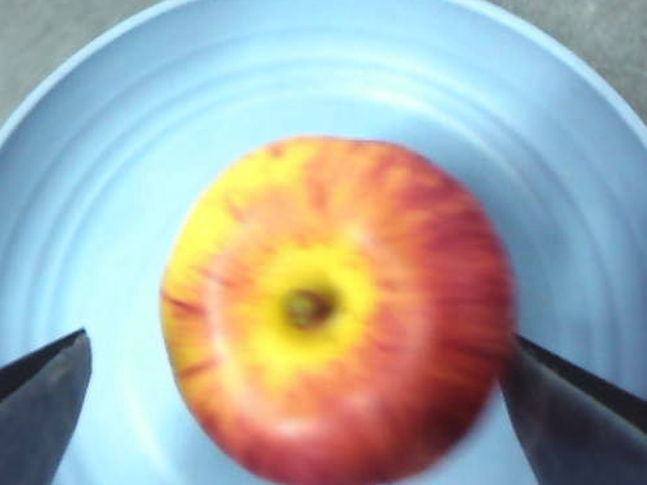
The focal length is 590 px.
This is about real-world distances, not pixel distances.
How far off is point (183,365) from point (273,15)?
about 4.5 inches

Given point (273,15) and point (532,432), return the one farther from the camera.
point (273,15)

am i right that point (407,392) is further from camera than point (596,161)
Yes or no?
no

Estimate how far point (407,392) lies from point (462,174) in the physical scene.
about 3.8 inches

